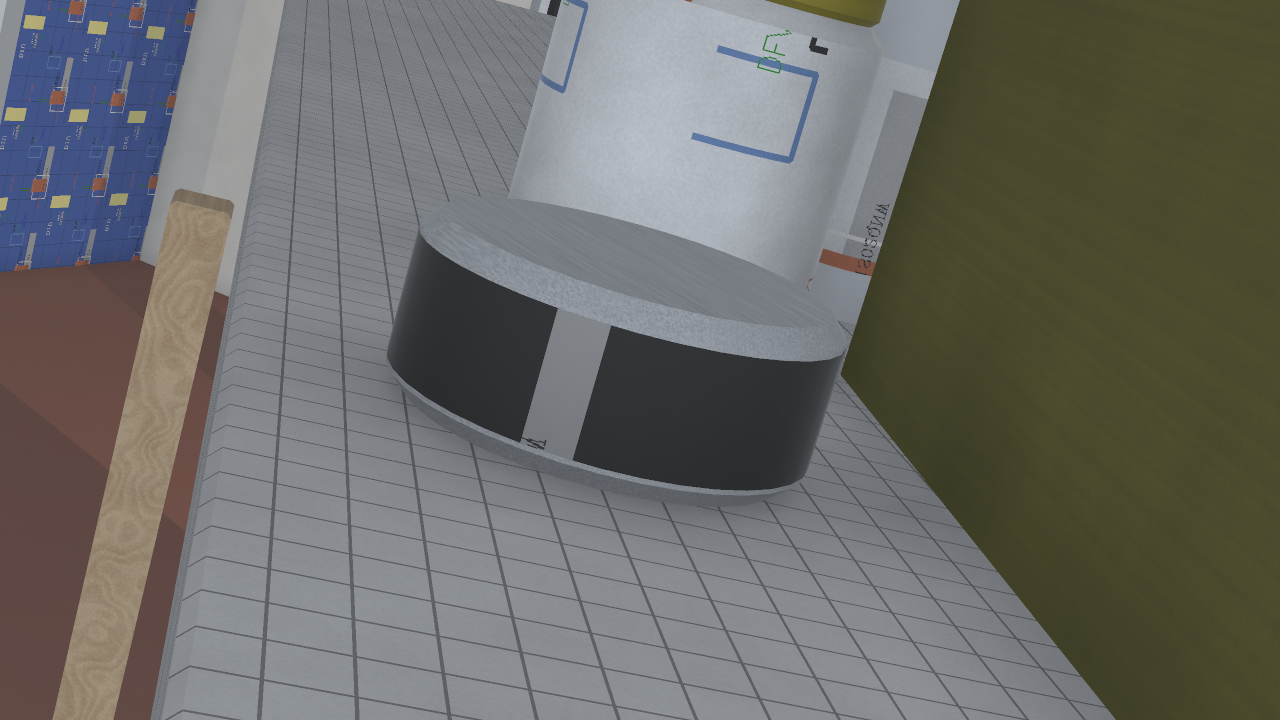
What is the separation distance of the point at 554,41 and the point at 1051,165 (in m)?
0.15

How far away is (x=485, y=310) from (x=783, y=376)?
54 mm

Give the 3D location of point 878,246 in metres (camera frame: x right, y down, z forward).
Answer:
(0.070, -0.033, 0.549)

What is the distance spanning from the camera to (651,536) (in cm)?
31.6

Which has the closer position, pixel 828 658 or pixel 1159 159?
pixel 828 658

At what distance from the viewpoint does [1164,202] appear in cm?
32.1

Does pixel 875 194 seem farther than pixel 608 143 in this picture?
Yes

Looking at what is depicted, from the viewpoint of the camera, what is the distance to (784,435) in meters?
0.34

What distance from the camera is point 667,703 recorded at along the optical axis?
25.1 centimetres

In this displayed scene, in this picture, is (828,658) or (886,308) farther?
(886,308)

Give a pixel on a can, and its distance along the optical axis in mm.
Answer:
(613, 352), 323 mm

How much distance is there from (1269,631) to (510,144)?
0.49m

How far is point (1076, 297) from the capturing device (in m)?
0.35

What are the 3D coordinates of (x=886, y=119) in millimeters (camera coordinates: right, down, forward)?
(71, -69, 539)

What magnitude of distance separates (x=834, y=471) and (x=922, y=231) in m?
0.08

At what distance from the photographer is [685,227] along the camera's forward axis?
0.46m

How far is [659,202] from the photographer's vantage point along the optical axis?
459mm

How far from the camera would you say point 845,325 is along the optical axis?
54.9 centimetres
